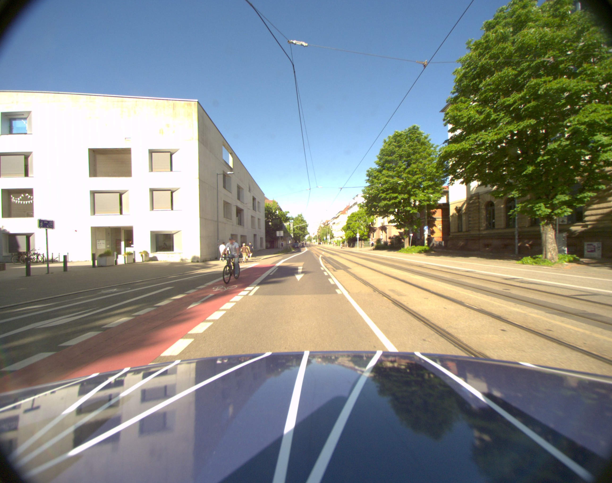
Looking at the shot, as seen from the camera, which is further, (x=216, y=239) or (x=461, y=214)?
(x=461, y=214)

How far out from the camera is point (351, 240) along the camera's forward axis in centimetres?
6000

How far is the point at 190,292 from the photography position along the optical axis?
25.2ft

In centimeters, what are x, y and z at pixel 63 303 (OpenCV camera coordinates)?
(-763, 186, 673)

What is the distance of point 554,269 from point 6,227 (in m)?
38.5

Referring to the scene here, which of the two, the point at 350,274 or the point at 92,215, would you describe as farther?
the point at 92,215

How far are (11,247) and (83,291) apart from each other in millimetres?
19592

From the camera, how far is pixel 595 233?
13876 millimetres

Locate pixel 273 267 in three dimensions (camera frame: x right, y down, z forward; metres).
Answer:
(-2.36, 1.61, 14.94)

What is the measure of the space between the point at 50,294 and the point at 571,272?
21.4 m

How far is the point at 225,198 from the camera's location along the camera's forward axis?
2408 centimetres

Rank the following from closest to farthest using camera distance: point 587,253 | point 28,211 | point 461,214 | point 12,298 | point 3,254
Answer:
point 12,298
point 587,253
point 3,254
point 28,211
point 461,214

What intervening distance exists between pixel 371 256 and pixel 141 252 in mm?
20429

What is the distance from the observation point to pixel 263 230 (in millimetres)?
44810

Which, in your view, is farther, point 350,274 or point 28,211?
point 28,211

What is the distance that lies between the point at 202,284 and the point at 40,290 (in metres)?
5.71

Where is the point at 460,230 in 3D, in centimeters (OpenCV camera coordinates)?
(1998, -180, 2811)

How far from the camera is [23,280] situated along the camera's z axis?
9.80m

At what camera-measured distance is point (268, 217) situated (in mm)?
52337

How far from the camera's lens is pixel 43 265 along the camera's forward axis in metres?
15.6

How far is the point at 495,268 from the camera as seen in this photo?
11.8 m

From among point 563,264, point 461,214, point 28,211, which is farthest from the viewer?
point 461,214

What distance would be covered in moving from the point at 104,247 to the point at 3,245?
7.47m
